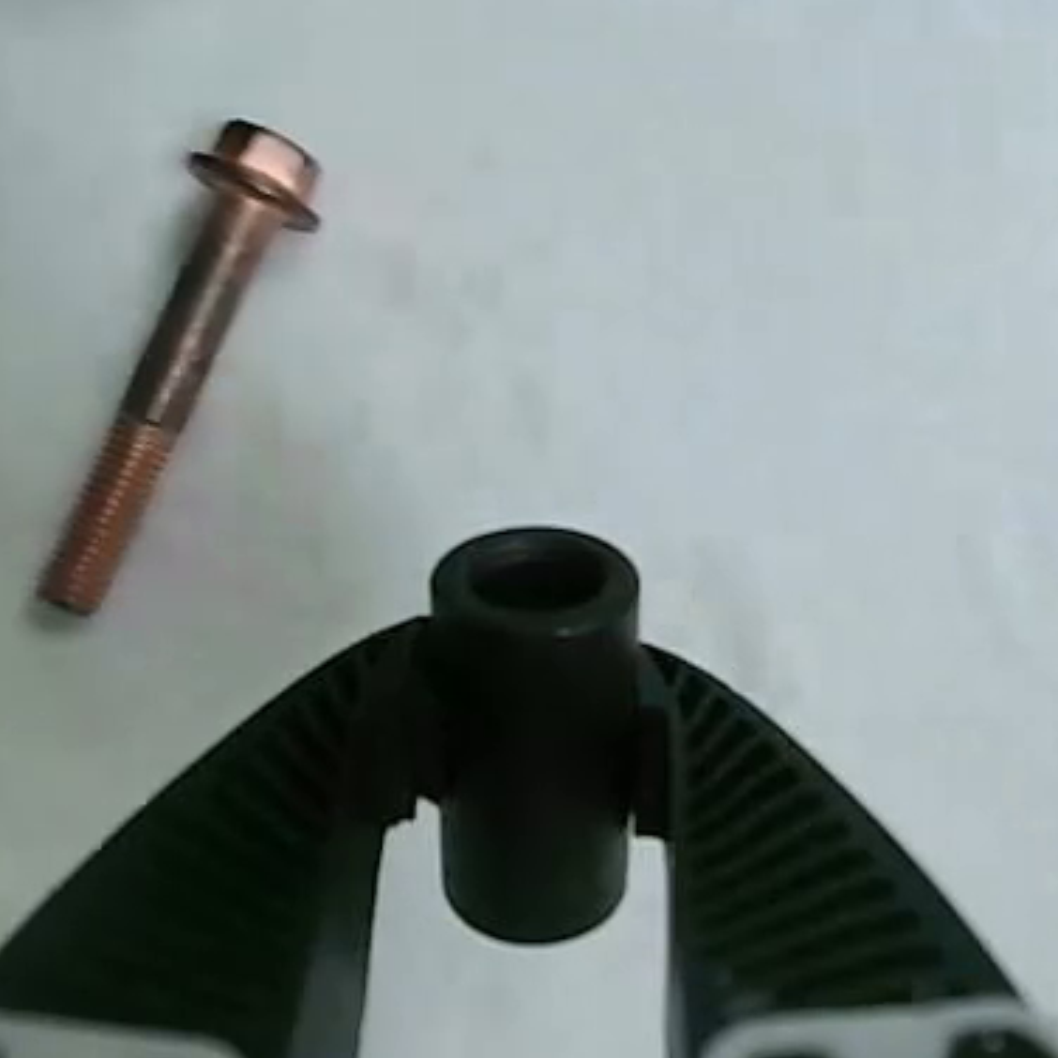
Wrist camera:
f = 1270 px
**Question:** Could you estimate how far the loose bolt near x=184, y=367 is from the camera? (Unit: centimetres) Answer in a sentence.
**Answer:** Measured from the camera, the loose bolt near x=184, y=367 is 18.4 cm away.

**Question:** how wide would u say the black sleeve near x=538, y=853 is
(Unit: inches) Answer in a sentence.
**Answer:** A gripper closing on the black sleeve near x=538, y=853 needs an opening of about 0.9 in.

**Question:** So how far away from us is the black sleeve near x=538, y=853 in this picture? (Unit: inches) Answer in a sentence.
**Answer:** The distance from the camera to the black sleeve near x=538, y=853 is 5.1 in.

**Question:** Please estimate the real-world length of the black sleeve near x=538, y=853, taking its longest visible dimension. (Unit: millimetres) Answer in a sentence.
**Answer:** The longest side of the black sleeve near x=538, y=853 is approximately 44 mm.

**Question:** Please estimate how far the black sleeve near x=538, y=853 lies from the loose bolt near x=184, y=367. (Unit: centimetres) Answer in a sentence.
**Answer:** The actual distance between the black sleeve near x=538, y=853 and the loose bolt near x=184, y=367 is close to 9.4 cm.

